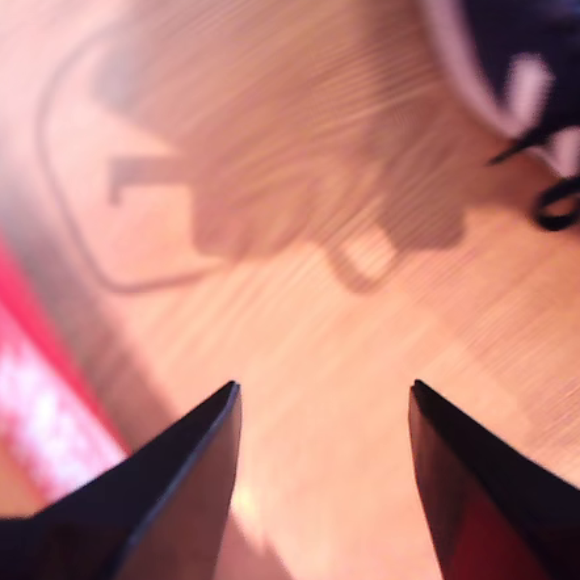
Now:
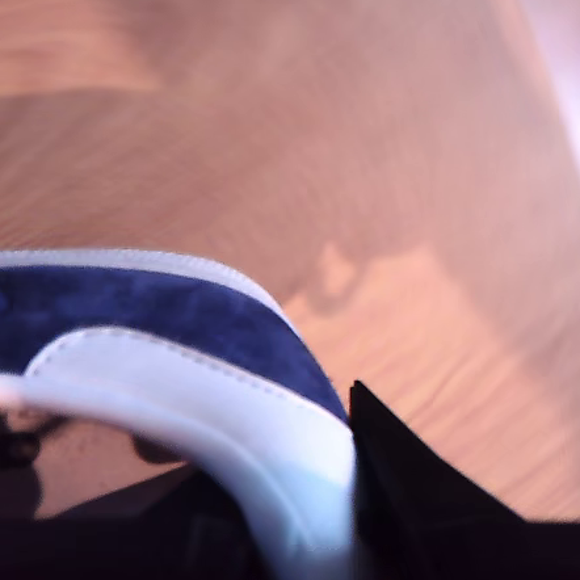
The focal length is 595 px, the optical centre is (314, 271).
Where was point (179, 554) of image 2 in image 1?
on the gripper
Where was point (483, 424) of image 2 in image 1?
out of view
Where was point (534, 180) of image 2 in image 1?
out of view
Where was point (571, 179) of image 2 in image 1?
out of view
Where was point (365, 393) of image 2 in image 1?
on the gripper
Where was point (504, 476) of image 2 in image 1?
out of view
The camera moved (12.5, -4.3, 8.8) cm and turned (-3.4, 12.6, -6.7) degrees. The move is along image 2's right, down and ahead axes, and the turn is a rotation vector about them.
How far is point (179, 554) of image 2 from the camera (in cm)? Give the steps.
Same point in image 1: it moves with the camera, so can't triangulate
Estimated depth ≈ 5.4 cm
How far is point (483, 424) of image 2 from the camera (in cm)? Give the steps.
Same point in image 1: out of view, so can't triangulate
Estimated depth ≈ 25.9 cm
